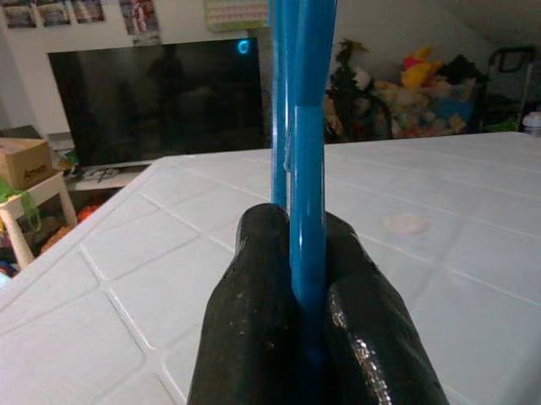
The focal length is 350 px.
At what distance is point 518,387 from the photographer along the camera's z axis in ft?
0.64

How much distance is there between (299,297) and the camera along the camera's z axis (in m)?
0.06

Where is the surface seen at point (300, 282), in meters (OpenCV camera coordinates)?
(0.005, 0.015, 0.063)

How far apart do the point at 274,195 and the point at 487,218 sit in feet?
1.19

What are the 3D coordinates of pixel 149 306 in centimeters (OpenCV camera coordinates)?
(-10.2, 8.5, 28.0)

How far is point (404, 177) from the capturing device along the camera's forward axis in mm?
527

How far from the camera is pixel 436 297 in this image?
27.1 centimetres

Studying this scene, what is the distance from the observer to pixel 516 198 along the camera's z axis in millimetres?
435

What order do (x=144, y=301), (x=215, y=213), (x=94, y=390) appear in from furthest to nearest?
(x=215, y=213), (x=144, y=301), (x=94, y=390)

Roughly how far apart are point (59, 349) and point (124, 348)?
0.05m

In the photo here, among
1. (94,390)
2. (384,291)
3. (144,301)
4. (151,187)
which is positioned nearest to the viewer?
(384,291)

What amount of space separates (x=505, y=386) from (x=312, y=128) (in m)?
0.21

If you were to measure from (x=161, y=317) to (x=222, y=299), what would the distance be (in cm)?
23.0

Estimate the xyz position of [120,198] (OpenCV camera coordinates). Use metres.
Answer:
(-0.237, -0.006, 0.530)

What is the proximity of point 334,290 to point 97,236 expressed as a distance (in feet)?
1.35

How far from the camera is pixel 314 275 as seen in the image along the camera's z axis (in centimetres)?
6.3

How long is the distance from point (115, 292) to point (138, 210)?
0.632ft

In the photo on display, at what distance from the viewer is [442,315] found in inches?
9.89

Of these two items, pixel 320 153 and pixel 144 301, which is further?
pixel 144 301

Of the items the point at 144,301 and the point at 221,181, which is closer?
the point at 144,301

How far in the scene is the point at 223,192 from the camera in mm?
520

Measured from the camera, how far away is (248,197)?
489 millimetres

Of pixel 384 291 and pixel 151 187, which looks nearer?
pixel 384 291
